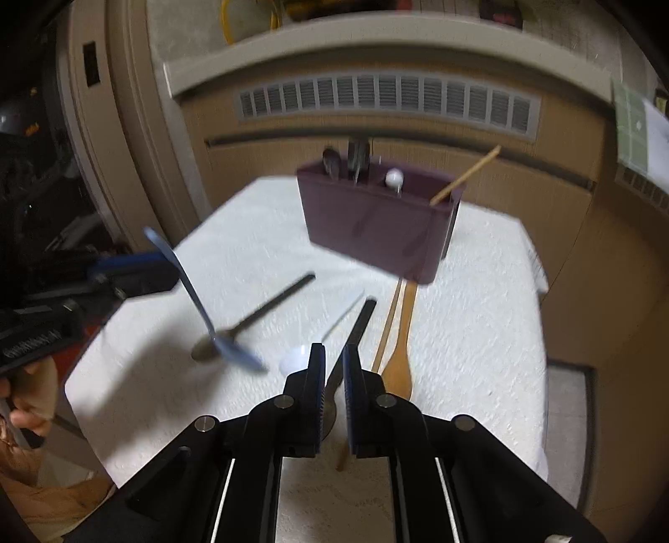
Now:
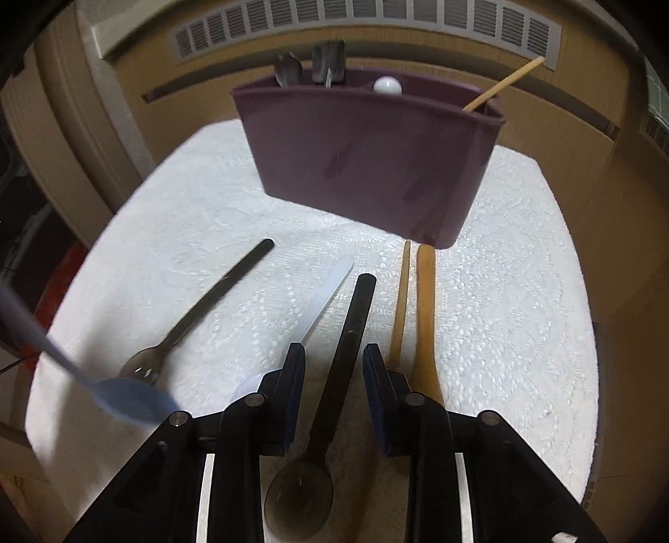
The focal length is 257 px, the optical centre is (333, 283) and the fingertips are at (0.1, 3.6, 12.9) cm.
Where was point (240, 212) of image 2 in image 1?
[292, 253]
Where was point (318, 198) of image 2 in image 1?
[346, 248]
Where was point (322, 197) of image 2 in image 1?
[349, 248]
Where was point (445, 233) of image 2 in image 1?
[423, 277]
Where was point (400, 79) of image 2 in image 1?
[403, 171]
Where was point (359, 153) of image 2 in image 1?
[372, 224]
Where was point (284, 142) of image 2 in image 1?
[327, 212]
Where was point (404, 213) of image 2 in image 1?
[402, 261]
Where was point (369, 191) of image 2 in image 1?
[378, 247]
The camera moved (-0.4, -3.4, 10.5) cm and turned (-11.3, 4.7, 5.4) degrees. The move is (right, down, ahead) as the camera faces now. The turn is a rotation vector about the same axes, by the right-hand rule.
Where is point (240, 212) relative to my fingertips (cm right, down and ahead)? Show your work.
Match in image 1: (292, 253)
Lens distortion: too large to triangulate
Depth by eye ≈ 21.4 cm
Right of the camera ≈ -8.3 cm
Down from the camera ≈ -6.4 cm
From the fingertips = (right, down, depth) − fingertips = (-8.3, -6.4, 21.4) − (0.1, 3.6, 12.9) = (-8.4, -10.0, 8.5) cm
Is that point where the fingertips would close? no
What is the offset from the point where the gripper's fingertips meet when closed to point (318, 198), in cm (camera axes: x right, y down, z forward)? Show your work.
Match in image 1: (346, 248)
Lens distortion: small
Corrected for the turn = (346, 248) rotated by (11.3, -4.7, -5.4) degrees = (319, 194)
Shift in y = 194 − 198 = -4 px, too small to triangulate
Depth by eye ≈ 19.4 cm
Right of the camera ≈ -1.2 cm
Down from the camera ≈ -6.7 cm
From the fingertips = (right, down, depth) − fingertips = (-1.2, -6.7, 19.4) − (0.1, 3.6, 12.9) = (-1.3, -10.3, 6.5) cm
Is that point where the fingertips would close? no
